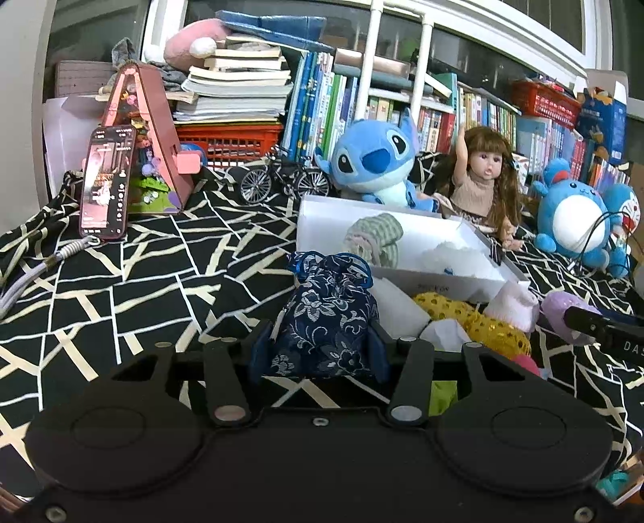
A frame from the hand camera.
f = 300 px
Query: Looking at this photo, what's the depth of the spot at (424,163) in cm? Leave out the unit.
Result: 59.1
Query: Looking at this photo, what's the depth of the spot at (269,412) in cm? Leave out the unit.
Result: 6.1
Query: Looking at this photo, what's the depth of the spot at (161,182) in cm? Leave out the unit.
Result: 41.9
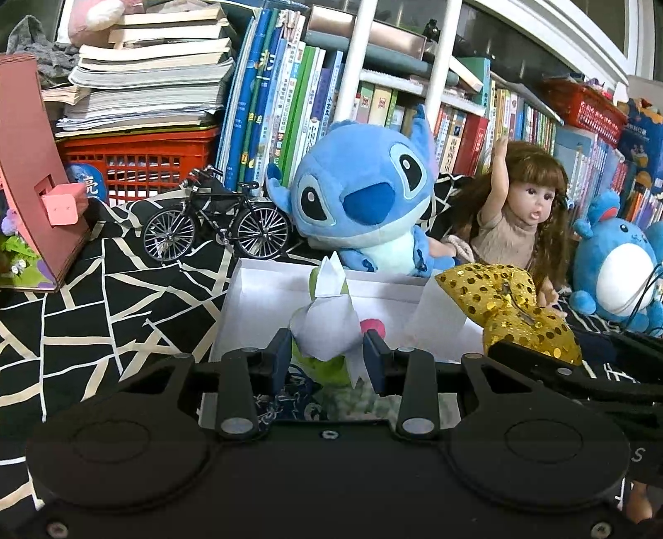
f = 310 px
Query: Looking at this photo, what's the depth of the spot at (391,370) in cm? Leave out the unit.
Result: 9.7
Query: Looking at this photo, what's the depth of the spot at (531,263) in cm? Leave out the unit.
Result: 37.3
Query: Looking at this photo, what's the depth of the spot at (339,431) in cm? Leave out the unit.
Result: 5.9
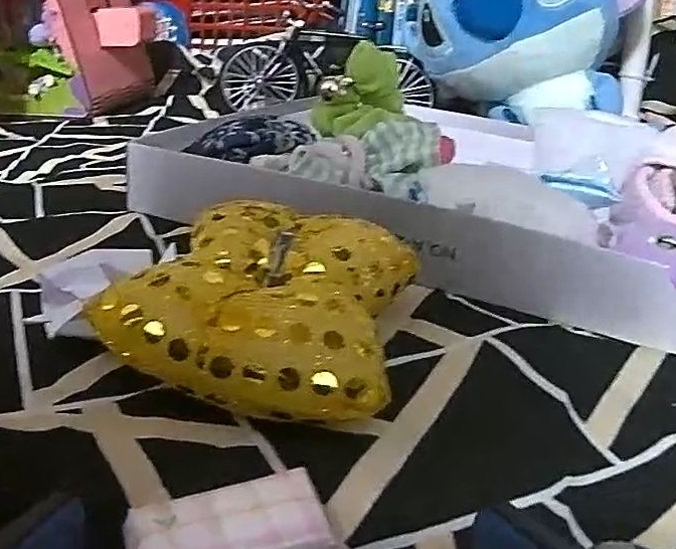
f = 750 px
Query: Looking at this photo, what's the depth of the spot at (506,389) in cm? Leave out the unit.
Result: 22.4
Query: Looking at this photo, what's the depth of the spot at (177,433) in cm? Leave out the unit.
Result: 19.6
Query: Looking at this photo, what's the depth of the spot at (303,175) in cm? Leave out the unit.
Result: 30.7
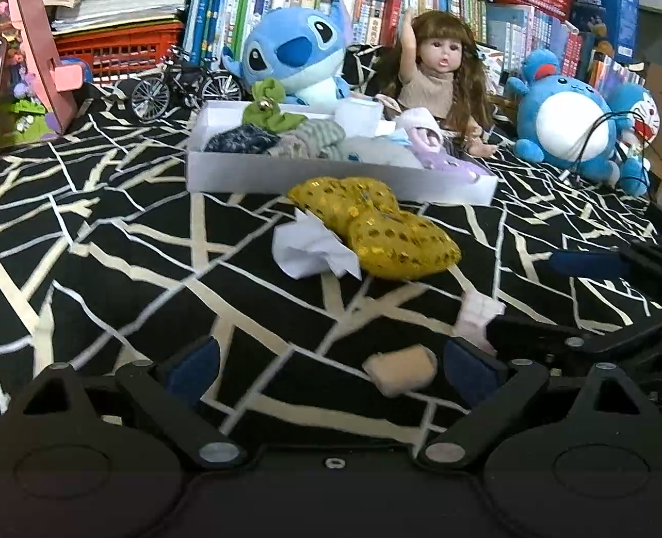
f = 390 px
Query: Looking at this photo, what's the depth of the spot at (288,410) in cm? Leave out the unit.
Result: 15.4
Query: Looking at this photo, what's the depth of the spot at (462,48) in cm? Leave out the unit.
Result: 51.3
Query: Looking at this photo, what's the depth of the spot at (265,356) in cm? Leave out the unit.
Result: 17.7
